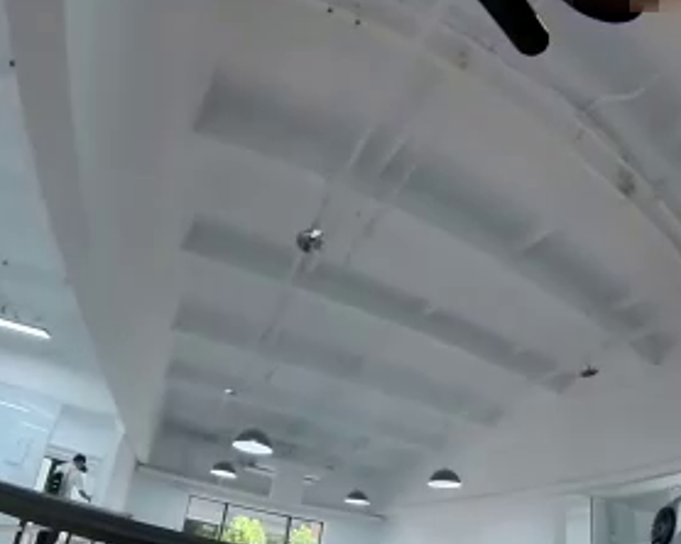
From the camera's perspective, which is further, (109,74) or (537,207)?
(537,207)

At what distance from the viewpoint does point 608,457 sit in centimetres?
469.5

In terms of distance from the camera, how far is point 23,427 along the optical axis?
13.766ft

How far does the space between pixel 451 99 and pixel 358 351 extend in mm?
3689

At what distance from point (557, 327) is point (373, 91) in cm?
360.9

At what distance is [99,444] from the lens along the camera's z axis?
461.9cm

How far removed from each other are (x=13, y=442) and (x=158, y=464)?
2690mm

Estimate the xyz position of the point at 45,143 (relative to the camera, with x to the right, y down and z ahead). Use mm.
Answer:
(-1090, -580, 1225)

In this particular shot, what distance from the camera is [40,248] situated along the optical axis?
393.9cm

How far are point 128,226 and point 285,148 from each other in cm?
140.0

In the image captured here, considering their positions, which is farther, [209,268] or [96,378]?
[96,378]

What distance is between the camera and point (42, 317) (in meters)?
4.827

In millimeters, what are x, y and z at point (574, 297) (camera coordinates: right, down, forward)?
(2628, 150, 3974)

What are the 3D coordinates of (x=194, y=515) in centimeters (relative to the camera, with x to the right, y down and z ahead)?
(-261.3, 425.3, 526.8)

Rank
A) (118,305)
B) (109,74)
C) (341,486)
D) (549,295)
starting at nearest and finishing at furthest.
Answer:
(109,74)
(118,305)
(549,295)
(341,486)

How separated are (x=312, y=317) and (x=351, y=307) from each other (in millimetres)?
576

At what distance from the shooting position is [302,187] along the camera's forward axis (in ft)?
11.274

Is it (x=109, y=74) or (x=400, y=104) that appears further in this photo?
(x=400, y=104)

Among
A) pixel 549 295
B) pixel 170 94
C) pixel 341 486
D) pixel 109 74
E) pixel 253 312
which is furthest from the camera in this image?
pixel 341 486

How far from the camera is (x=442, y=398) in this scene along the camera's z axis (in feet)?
19.478

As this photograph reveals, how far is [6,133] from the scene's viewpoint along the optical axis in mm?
2766

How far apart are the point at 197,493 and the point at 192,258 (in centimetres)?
454.2

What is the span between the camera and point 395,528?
6.380 metres
